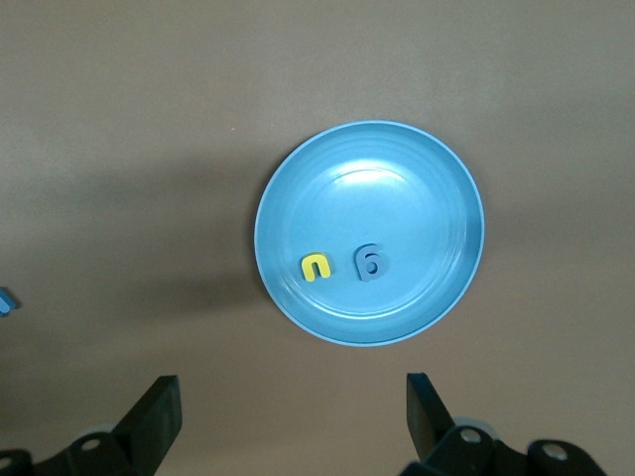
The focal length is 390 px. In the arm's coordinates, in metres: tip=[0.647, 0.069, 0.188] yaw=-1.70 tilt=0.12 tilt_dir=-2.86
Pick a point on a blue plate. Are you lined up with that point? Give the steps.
Blue plate: at (369, 237)
Where the gripper would land: (295, 260)
Error right in the picture ≈ 0.067 m
Error up in the picture ≈ 0.019 m
Picture right, in the arm's axes = (cos(yaw), sin(yaw)) = (cos(-1.70), sin(-1.70)) = (-0.129, -0.992)
Picture up, in the arm's axes = (-sin(yaw), cos(yaw)) = (0.992, -0.129)
Move = error right × picture right + error up × picture up = 0.067 × (-0.129, -0.992) + 0.019 × (0.992, -0.129) = (0.010, -0.069) m
Target = tip + move = (0.647, 0.069) + (0.010, -0.069) = (0.657, 0.000) m
Distance to move = √(0.010² + (-0.069)²) = 0.070 m
Lined up (within 0.02 m)? 0.070 ≥ 0.02, so no
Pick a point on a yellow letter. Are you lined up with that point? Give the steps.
Yellow letter: at (316, 258)
Where the gripper would land: (295, 260)
Error right in the picture ≈ 0.019 m
Error up in the picture ≈ 0.002 m
Picture right, in the arm's axes = (cos(yaw), sin(yaw)) = (cos(-1.70), sin(-1.70)) = (-0.129, -0.992)
Picture up, in the arm's axes = (-sin(yaw), cos(yaw)) = (0.992, -0.129)
Move = error right × picture right + error up × picture up = 0.019 × (-0.129, -0.992) + 0.002 × (0.992, -0.129) = (0.000, -0.019) m
Target = tip + move = (0.647, 0.069) + (0.000, -0.019) = (0.647, 0.050) m
Distance to move = √(0.000² + (-0.019)²) = 0.019 m
Lined up (within 0.02 m)? 0.019 < 0.02, so yes
